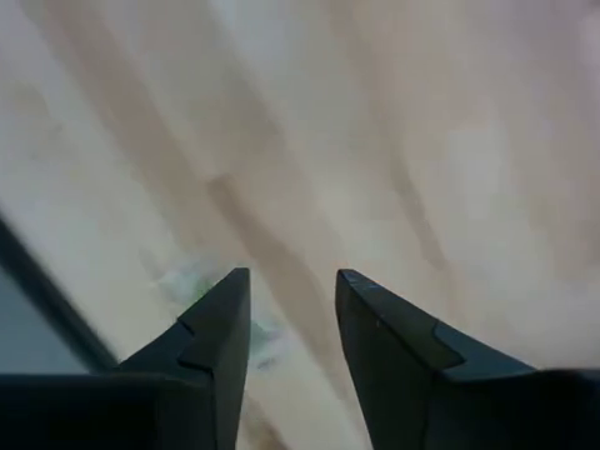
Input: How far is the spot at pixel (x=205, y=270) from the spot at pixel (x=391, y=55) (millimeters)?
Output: 135 millimeters
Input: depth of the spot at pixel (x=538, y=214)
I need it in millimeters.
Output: 211 millimeters
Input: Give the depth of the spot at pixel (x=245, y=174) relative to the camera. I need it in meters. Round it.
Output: 0.19 meters
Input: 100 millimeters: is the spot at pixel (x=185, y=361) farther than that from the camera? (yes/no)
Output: No
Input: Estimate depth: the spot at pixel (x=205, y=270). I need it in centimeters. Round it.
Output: 21 centimeters
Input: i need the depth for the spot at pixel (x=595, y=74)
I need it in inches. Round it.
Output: 7 inches
